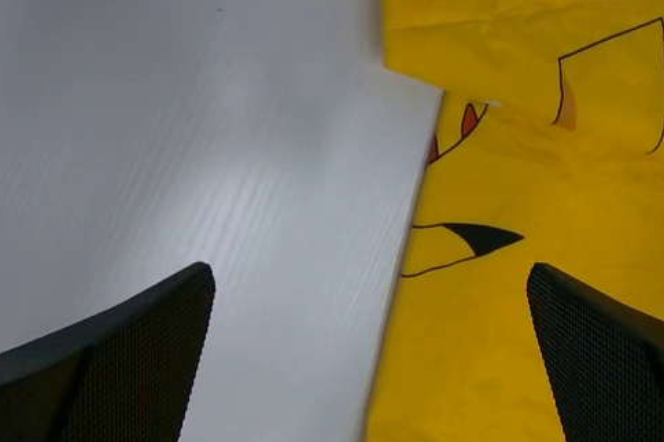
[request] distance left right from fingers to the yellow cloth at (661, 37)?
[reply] Right 18.7 cm.
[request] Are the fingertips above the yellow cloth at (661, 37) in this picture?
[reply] No.
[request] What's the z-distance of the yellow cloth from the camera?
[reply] 34.5 cm.
